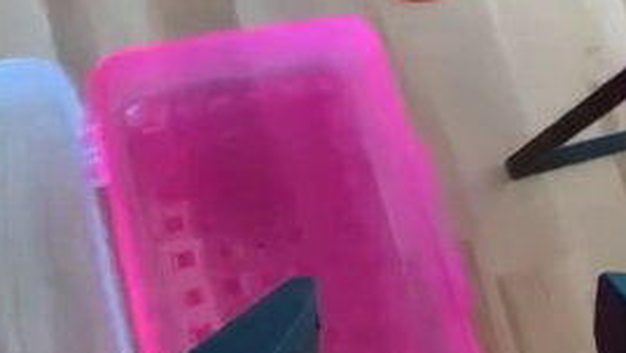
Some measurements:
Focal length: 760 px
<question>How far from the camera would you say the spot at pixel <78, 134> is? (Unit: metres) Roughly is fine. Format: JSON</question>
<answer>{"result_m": 0.35}</answer>
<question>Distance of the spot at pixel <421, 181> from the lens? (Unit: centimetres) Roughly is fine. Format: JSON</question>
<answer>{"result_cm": 37}</answer>
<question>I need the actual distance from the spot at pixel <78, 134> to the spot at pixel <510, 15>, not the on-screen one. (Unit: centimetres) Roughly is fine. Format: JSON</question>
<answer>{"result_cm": 23}</answer>
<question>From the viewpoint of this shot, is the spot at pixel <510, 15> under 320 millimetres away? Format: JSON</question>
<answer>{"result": false}</answer>
